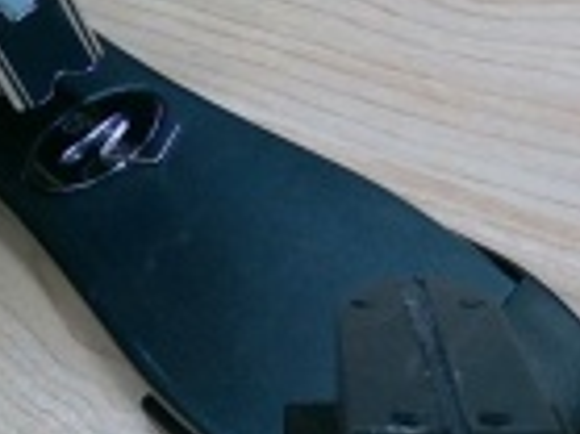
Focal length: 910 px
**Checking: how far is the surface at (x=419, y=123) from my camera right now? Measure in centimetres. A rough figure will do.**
17 cm

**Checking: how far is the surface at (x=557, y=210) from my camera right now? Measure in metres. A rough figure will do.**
0.15 m

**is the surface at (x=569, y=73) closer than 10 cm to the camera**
no

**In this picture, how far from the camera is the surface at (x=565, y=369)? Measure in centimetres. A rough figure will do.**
10 cm

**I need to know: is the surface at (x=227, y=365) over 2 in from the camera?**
yes

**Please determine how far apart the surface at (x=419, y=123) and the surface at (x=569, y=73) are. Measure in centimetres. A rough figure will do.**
3 cm

